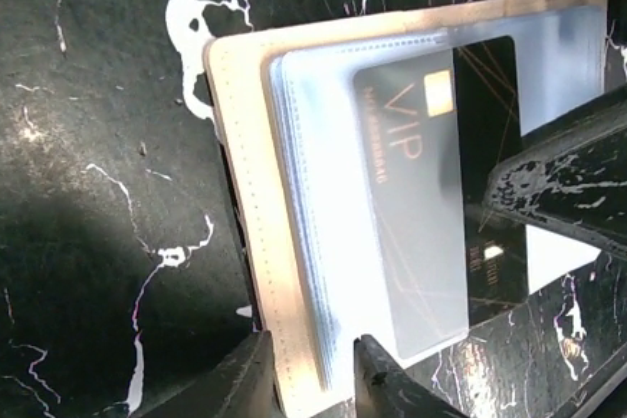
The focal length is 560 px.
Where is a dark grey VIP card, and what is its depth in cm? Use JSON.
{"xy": [406, 98], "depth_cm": 15.1}
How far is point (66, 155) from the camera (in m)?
0.114
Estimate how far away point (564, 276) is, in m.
0.235
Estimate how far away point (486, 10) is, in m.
0.168
